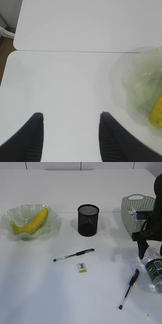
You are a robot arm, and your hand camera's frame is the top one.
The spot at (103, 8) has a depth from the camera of 58 cm.
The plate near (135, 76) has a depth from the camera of 49 cm.
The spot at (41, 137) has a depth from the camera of 11 cm.
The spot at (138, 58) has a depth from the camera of 48 cm.
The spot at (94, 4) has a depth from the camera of 59 cm.
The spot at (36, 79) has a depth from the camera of 52 cm.
